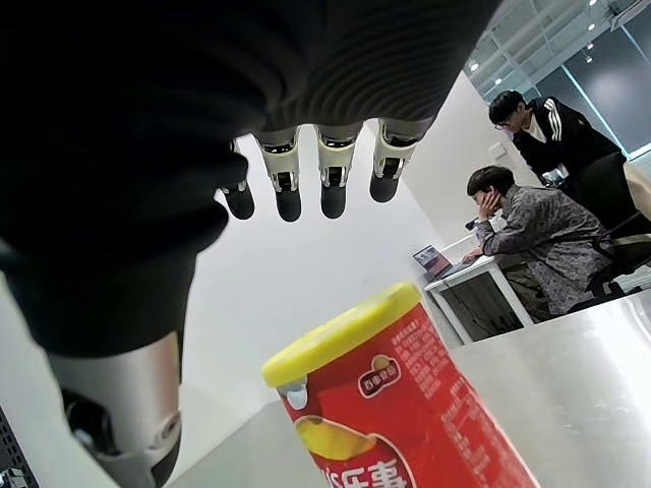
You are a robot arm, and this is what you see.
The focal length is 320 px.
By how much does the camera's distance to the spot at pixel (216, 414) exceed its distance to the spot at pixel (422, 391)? 32.9 in
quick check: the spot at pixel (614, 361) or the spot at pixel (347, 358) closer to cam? the spot at pixel (347, 358)
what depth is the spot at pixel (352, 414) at 5.6 in
